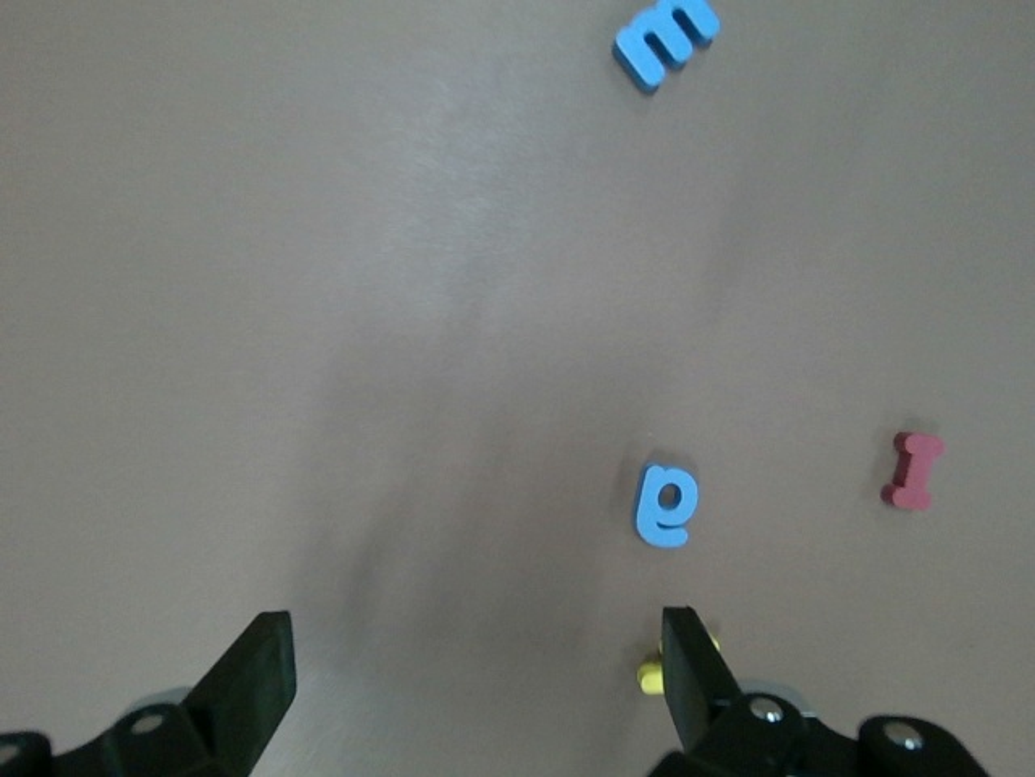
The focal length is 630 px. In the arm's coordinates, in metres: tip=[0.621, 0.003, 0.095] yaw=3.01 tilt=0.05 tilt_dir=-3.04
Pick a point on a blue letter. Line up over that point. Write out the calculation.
Blue letter: pixel (659, 522)
Spot straight below the gripper: (482, 514)
Offset right in the image ≈ 0.071 m
Offset up in the image ≈ -0.004 m
Image right, in the arm's axes = (cos(yaw), sin(yaw)) = (cos(3.01), sin(3.01)) = (-0.991, 0.131)
Image up, in the arm's axes = (-sin(yaw), cos(yaw)) = (-0.131, -0.991)
Move = offset right × image right + offset up × image up = 0.071 × (-0.991, 0.131) + (-0.004) × (-0.131, -0.991) = (-0.070, 0.013) m
Target = tip + move = (0.621, 0.003) + (-0.070, 0.013) = (0.551, 0.016) m
Distance to move = √((-0.070)² + 0.013²) = 0.071 m
Lined up to begin with (within 0.02 m)? 0.071 ≥ 0.02, so no
